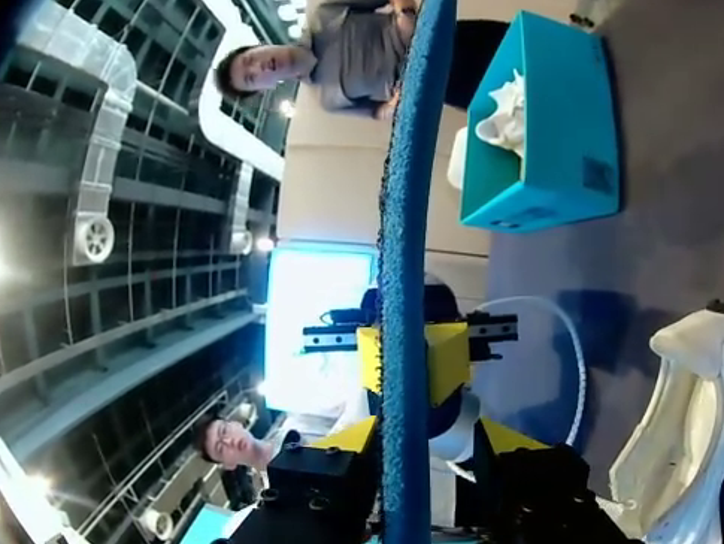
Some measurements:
Is the point at (x=517, y=100) more remote from the camera than the point at (x=182, y=229)? Return a boolean.

False

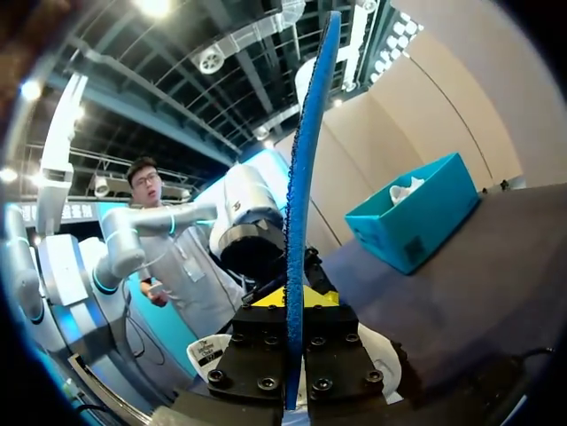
Is the point at (x=256, y=91) more remote from the camera than the point at (x=403, y=161)? Return a boolean.

True

